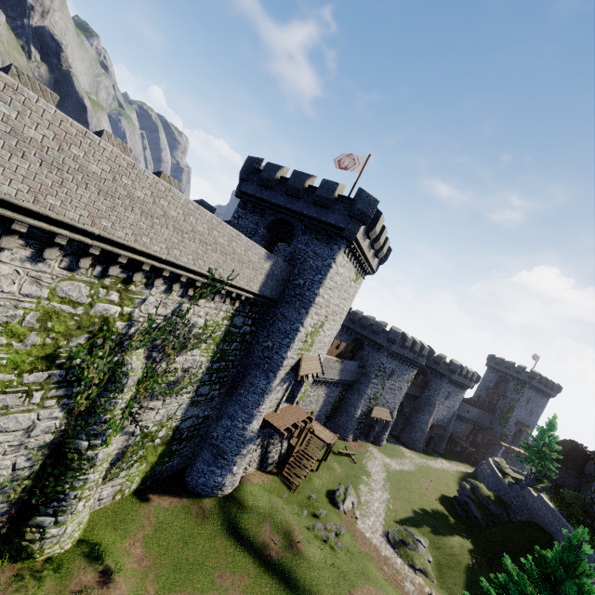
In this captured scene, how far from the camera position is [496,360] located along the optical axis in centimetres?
7319

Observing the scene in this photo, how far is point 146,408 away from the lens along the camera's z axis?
580 inches

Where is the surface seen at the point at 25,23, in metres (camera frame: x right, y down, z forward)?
(-68.33, -68.79, 74.75)

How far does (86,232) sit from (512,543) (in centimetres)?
4214

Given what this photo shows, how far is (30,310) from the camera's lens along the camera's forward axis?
30.1ft

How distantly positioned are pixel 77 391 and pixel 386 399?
41706 mm

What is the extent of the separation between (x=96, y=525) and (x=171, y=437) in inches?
199

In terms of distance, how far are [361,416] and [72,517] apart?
36.4 metres

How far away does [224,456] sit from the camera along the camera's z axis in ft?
66.0

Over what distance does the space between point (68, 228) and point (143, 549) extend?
54.0 feet

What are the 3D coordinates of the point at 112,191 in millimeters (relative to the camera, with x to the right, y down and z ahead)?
(-5723, -3301, 9227)

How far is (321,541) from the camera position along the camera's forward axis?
20.1 meters

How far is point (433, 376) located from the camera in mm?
55281

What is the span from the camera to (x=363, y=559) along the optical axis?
22.0m

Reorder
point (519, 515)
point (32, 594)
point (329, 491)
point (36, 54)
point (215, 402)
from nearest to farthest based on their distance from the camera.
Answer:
1. point (32, 594)
2. point (215, 402)
3. point (329, 491)
4. point (519, 515)
5. point (36, 54)

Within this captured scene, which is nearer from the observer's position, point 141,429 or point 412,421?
point 141,429

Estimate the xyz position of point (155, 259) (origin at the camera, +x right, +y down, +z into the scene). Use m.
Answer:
(-5.55, -1.47, 11.65)

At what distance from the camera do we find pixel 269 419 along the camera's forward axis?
21562 mm

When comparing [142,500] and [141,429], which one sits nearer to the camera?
[141,429]

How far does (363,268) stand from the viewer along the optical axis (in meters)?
26.5

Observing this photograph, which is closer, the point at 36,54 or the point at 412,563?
the point at 412,563

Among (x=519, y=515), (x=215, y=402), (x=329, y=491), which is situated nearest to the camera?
(x=215, y=402)

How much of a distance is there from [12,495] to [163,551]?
27.4 ft
